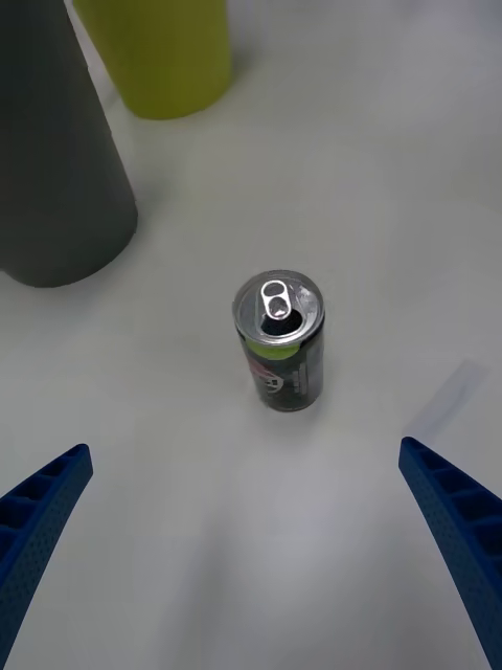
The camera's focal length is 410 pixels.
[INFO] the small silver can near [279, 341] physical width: 4.9 centimetres.
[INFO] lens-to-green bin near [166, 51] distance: 46.0 centimetres.
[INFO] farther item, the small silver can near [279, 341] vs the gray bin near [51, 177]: The gray bin.
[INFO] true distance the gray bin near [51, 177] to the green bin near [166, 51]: 24.9 centimetres.
